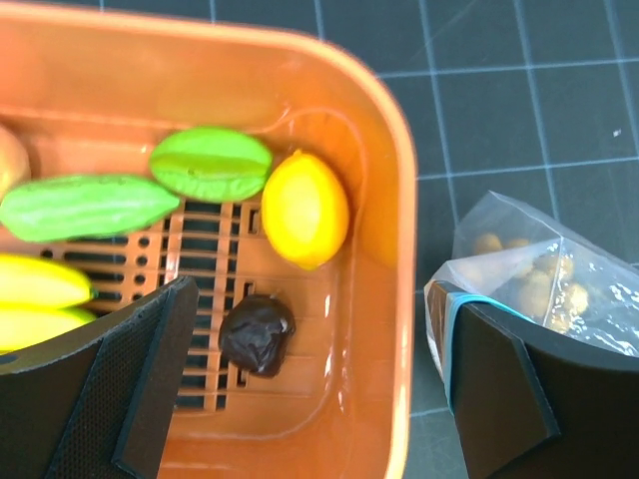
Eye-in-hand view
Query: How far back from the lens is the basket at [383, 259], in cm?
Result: 21.5 centimetres.
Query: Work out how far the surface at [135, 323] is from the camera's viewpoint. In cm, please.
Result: 9.9 centimetres.
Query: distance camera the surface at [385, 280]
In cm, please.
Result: 21.0 centimetres.
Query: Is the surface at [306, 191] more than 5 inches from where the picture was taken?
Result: Yes.
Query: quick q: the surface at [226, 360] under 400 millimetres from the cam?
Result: Yes.
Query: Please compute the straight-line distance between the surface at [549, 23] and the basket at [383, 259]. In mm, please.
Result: 372 millimetres.
